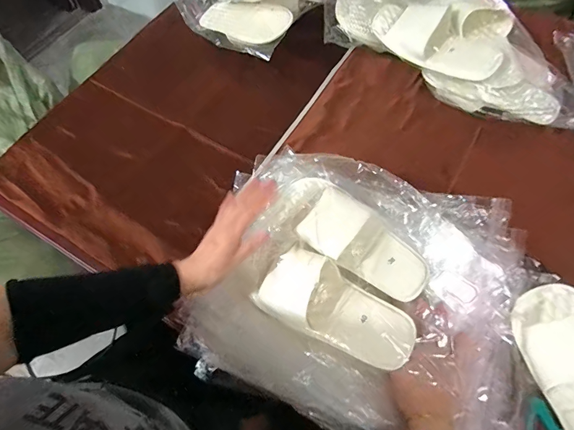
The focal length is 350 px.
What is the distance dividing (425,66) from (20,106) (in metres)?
1.110

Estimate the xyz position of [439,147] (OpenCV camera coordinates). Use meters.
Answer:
(0.281, -0.125, 0.682)

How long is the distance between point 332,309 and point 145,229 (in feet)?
1.136

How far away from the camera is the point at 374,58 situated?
775 millimetres

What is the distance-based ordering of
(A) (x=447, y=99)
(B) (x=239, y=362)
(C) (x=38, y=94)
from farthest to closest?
(C) (x=38, y=94) → (A) (x=447, y=99) → (B) (x=239, y=362)

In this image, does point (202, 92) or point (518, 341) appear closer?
point (518, 341)

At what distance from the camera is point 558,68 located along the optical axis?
755mm

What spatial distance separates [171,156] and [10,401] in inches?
19.26

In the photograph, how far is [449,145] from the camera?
682mm

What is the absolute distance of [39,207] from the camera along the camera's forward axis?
1.999 ft

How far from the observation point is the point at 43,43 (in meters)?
2.016

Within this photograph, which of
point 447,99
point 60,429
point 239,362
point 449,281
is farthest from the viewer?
point 447,99

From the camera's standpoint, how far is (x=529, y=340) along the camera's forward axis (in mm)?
487

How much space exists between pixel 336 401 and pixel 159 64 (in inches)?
31.04

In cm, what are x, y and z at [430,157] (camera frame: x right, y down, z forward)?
(26.3, -10.6, 67.6)

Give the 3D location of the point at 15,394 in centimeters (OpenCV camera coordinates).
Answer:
(-18.4, 12.1, 22.2)

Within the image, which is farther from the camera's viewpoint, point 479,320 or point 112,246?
point 112,246

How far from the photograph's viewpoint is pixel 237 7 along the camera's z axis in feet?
2.628

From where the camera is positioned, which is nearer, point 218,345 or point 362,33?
point 218,345

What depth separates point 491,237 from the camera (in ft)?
1.784

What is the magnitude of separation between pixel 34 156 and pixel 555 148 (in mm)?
945

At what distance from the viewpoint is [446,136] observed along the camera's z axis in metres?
0.690

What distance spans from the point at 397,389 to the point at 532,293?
0.783ft
